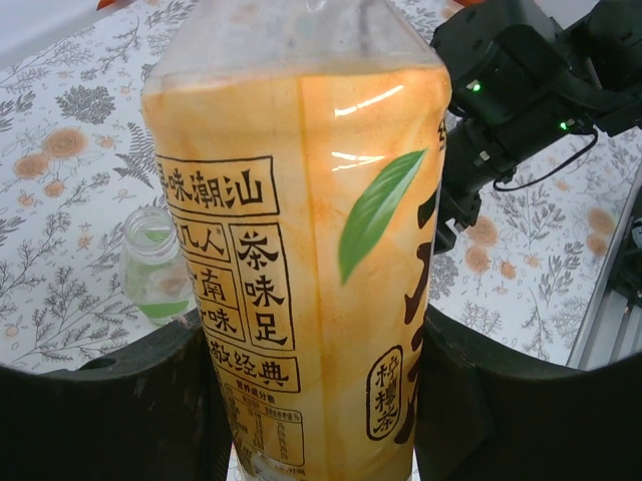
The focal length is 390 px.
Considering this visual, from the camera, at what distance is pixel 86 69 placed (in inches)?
18.61

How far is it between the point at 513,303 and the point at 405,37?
43.6 cm

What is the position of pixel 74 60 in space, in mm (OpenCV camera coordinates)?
(-296, -221, 475)

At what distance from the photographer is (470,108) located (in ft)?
0.870

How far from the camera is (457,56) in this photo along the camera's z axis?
0.817 ft

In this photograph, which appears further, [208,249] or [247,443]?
[247,443]

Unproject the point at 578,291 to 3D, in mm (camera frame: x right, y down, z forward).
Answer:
(310, 59, 462)

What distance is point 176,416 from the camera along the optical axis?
7.7cm

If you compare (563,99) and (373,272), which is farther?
(563,99)

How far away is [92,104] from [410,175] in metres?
0.499

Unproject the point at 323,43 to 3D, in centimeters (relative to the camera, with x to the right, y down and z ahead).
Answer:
(0.1, -3.1, 6.0)

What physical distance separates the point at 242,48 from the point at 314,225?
3.0 centimetres

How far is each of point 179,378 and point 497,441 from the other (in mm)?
60

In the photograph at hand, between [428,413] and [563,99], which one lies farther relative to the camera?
[563,99]

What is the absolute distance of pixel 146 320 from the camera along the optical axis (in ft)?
1.189

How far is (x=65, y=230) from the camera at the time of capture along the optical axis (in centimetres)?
38.4

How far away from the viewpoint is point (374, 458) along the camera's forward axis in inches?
3.42

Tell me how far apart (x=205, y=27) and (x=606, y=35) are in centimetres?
28.6

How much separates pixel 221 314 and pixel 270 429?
0.095ft

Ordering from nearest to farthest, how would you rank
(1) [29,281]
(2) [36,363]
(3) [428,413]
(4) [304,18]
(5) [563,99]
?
(4) [304,18]
(3) [428,413]
(5) [563,99]
(2) [36,363]
(1) [29,281]

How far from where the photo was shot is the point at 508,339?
0.419 metres

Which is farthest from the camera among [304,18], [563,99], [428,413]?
[563,99]

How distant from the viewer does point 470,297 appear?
0.433 m
